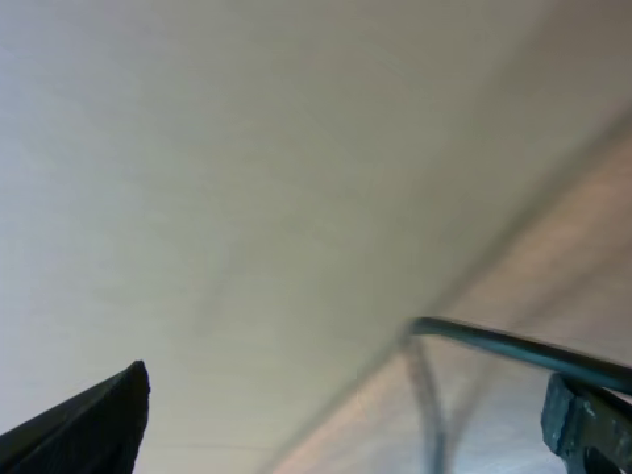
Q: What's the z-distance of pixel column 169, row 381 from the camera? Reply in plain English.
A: About 278 millimetres from the camera.
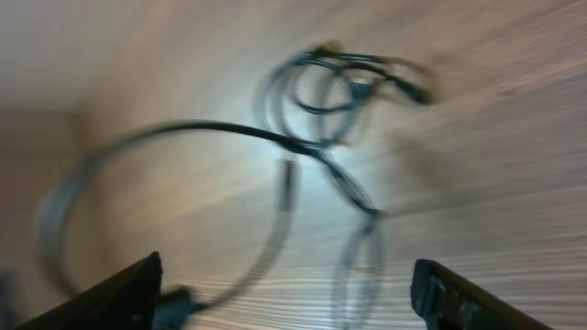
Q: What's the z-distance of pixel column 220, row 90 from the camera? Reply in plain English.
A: About 459 millimetres from the camera.
